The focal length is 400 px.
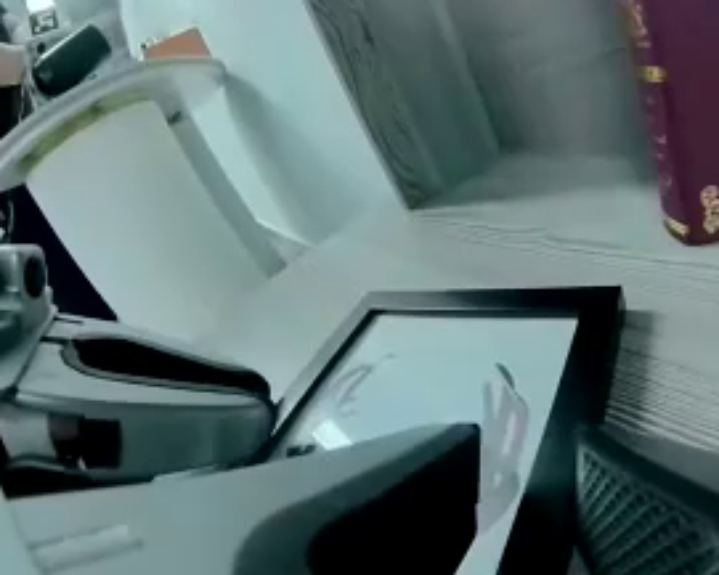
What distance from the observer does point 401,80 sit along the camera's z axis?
13.25 inches

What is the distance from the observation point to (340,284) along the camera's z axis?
32.0 centimetres

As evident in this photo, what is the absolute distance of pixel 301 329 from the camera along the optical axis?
294 millimetres

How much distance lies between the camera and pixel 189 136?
4.878 feet

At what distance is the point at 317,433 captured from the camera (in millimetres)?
187

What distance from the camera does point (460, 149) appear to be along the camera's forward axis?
14.86 inches

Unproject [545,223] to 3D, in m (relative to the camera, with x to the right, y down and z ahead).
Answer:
(0.115, -0.040, 0.234)

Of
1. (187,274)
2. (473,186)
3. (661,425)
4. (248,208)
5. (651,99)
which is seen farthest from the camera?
(248,208)

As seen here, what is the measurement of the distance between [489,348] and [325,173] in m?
0.85

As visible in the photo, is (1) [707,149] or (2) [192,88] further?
(2) [192,88]

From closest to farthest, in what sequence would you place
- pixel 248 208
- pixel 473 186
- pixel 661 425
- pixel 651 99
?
pixel 661 425, pixel 651 99, pixel 473 186, pixel 248 208

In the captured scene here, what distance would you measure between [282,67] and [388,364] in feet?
2.55

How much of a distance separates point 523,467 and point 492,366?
0.05 m

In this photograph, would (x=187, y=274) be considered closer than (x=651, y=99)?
No

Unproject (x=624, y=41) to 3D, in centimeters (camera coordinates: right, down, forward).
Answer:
(17.2, -17.6, 20.6)

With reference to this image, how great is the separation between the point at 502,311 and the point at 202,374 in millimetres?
150

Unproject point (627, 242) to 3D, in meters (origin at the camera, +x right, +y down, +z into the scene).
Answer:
(0.137, -0.022, 0.176)

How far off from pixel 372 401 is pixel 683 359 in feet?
0.42

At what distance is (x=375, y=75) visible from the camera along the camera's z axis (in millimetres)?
327

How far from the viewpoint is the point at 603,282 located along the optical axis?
16.6 cm

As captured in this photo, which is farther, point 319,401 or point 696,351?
point 319,401

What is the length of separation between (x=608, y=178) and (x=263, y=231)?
1.64 m

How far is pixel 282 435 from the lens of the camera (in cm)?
19.7
